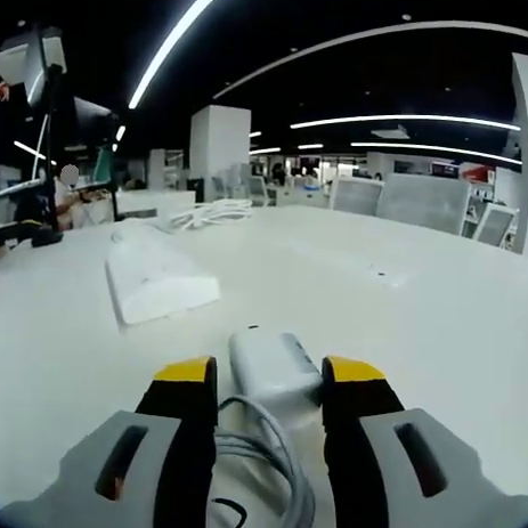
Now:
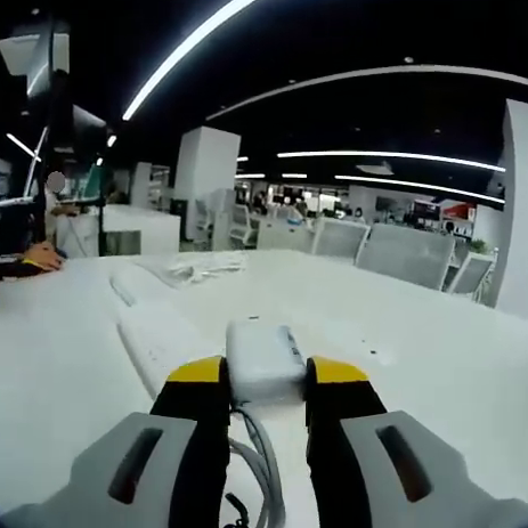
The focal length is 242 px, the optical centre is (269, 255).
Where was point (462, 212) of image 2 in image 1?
[481, 175]
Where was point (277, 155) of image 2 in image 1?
[290, 126]
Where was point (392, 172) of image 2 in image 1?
[408, 136]
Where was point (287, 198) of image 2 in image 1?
[305, 169]
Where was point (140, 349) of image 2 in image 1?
[115, 270]
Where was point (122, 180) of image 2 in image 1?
[138, 169]
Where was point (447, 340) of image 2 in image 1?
[471, 272]
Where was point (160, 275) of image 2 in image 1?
[161, 227]
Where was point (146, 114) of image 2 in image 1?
[152, 101]
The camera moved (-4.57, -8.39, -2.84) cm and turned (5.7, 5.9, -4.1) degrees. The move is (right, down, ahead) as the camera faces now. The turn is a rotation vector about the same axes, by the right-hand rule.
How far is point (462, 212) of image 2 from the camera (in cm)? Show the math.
Match in image 1: (481, 175)
Lens distortion: too large to triangulate
Depth ≈ 341.2 cm
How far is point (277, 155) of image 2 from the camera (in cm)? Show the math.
Match in image 1: (290, 126)
Lens distortion: too large to triangulate
Depth ≈ 490.2 cm
